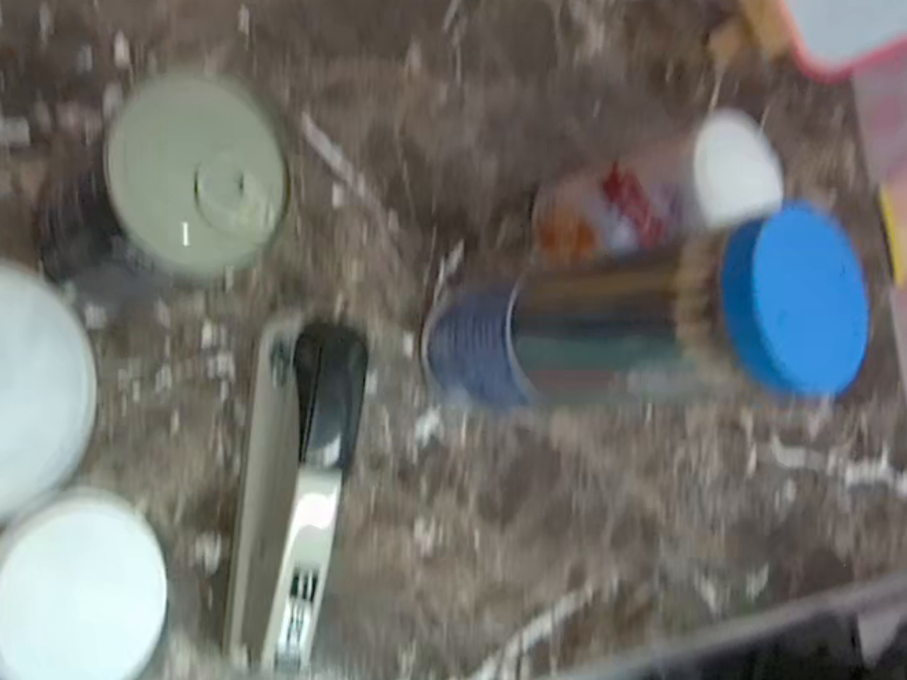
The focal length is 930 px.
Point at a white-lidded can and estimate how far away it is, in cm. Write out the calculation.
Location: (697, 182)
Edge pixels: (534, 221), (774, 154)
Span in the image = √((774 − 534)² + (221 − 154)²) = 249 px
Real span ≈ 12.7 cm
Depth = focal length × real span / span in the image = 930 × 12.7 / 249 = 47.4 cm
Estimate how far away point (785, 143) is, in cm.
67.6
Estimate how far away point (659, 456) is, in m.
0.563
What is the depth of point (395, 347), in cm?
48.2
